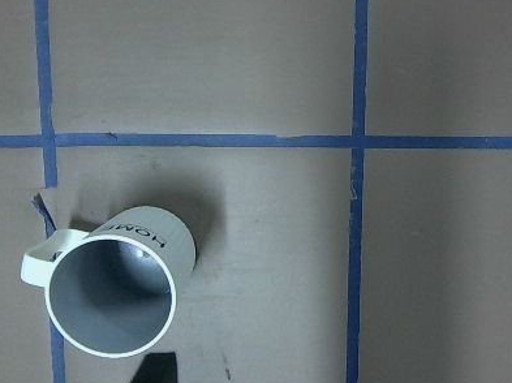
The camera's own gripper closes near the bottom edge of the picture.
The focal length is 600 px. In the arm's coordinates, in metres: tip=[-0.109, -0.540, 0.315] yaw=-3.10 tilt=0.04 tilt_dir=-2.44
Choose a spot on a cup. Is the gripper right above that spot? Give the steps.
Cup: pixel (112, 282)
Spot straight below the gripper: (318, 187)
Offset right in the picture ≈ -0.165 m
Offset up in the picture ≈ -0.069 m
Picture right, in the arm's axes = (cos(yaw), sin(yaw)) = (cos(-3.10), sin(-3.10)) = (-0.999, -0.042)
Picture up, in the arm's axes = (-sin(yaw), cos(yaw)) = (0.042, -0.999)
Move = offset right * picture right + offset up * picture up = -0.165 * (-0.999, -0.042) + (-0.069) * (0.042, -0.999) = (0.162, 0.076) m
New position = tip + move = (-0.109, -0.540) + (0.162, 0.076) = (0.053, -0.464) m
Distance to move = sqrt(0.162^2 + 0.076^2) = 0.179 m
Lined up (within 0.02 m)? 0.179 >= 0.02, so no
